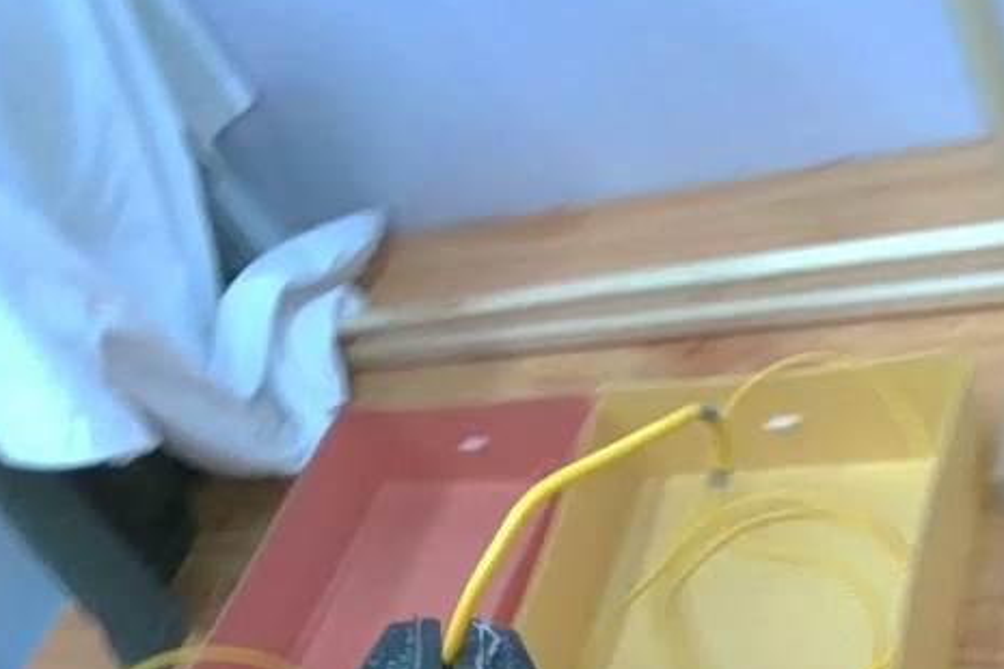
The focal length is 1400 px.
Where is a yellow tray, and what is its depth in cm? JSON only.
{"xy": [828, 598], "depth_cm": 62.7}
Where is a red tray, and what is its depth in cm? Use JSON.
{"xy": [415, 480], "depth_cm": 83.7}
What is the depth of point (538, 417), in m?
0.73
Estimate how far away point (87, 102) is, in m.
0.88
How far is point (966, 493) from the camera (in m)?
0.59
